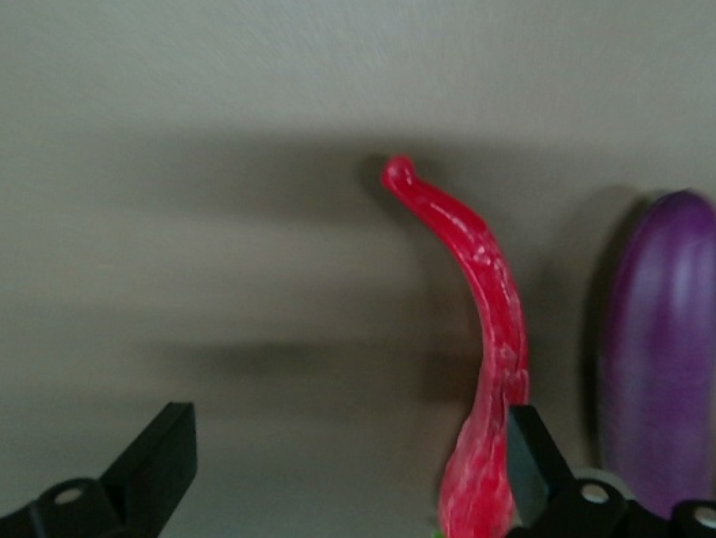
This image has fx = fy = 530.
end effector to the chili seen at (x=504, y=323) axial: 0.025 meters.
the eggplant seen at (x=663, y=346) along-axis distance ahead of gripper: 0.019 meters.
TCP aim correction toward the chili seen at (x=504, y=323): 0.052 meters right / 0.022 meters up.
the eggplant seen at (x=663, y=346) side relative to gripper (left/right): Right.
